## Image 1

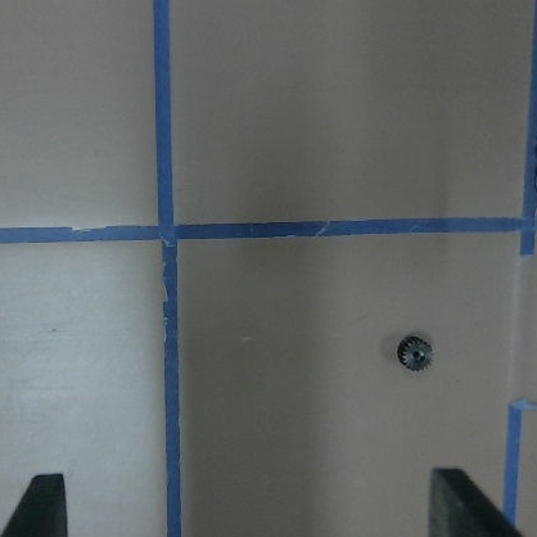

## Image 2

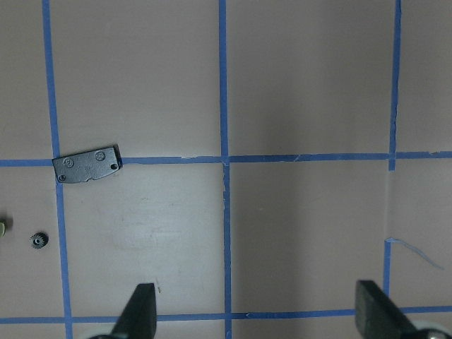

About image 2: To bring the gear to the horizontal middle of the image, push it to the right.
